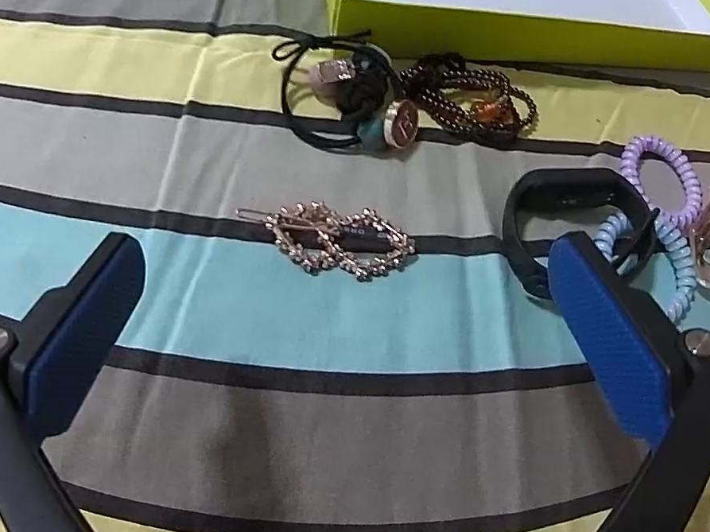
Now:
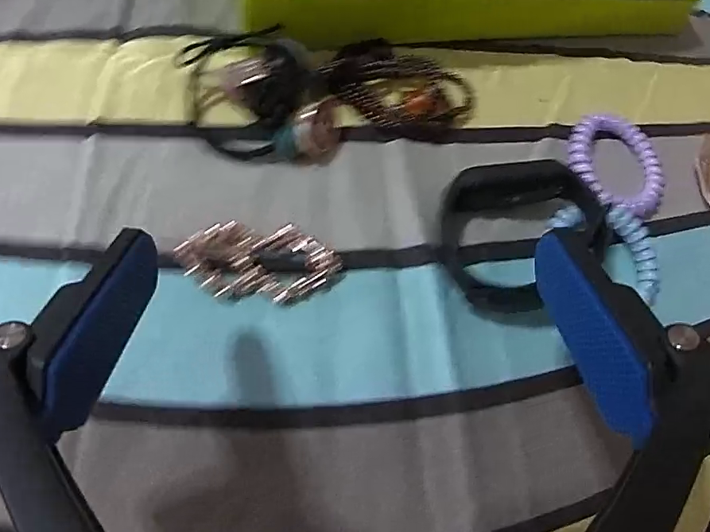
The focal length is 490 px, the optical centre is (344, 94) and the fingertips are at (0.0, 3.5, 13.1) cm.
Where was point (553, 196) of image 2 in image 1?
[605, 203]
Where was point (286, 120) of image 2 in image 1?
[370, 116]
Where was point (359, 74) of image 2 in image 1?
[436, 82]
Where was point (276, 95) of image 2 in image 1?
[361, 93]
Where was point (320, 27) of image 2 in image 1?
[403, 37]
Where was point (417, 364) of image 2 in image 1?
[480, 344]
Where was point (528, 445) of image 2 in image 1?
[574, 428]
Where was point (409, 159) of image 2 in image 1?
[479, 160]
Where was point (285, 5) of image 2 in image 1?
[375, 13]
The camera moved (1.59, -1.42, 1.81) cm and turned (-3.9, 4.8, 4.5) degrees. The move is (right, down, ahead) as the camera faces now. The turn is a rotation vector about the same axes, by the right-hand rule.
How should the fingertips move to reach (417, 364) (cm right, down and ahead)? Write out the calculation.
Match in image 1: (480, 344)
Lens distortion: noticeable, but triangulation still works here
Without the rotation = (480, 344) rotated by (3.9, -4.8, -4.5) degrees = (450, 290)
Parallax in y = 290 − 364 = -74 px
Pixels from centre = 290 − 94 = 196 px
Depth = (focal length × move down − pixels from centre × move ahead) ÷ parallax = (490 × (-1.42) − 196 × 1.81) ÷ (-74) = (-695.8 − 354.76) ÷ (-74) = -1050.56 ÷ (-74) = 14.2 cm
Right of the camera ≈ 2.4 cm
Down from the camera ≈ 8.9 cm
Offset = (right, down, depth) − fingertips = (2.4, 8.9, 14.2) − (0.0, 3.5, 13.1) = (2.4, 5.4, 1.1) cm
Is that point where the fingertips would close? no
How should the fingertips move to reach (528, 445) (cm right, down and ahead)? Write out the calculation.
Match in image 1: (574, 428)
Lens distortion: too large to triangulate
Depth ≈ 11.9 cm
Right of the camera ≈ 5.9 cm
Down from the camera ≈ 11.3 cm
Offset = (right, down, depth) − fingertips = (5.9, 11.3, 11.9) − (0.0, 3.5, 13.1) = (5.9, 7.8, -1.2) cm
Is that point where the fingertips would close? no
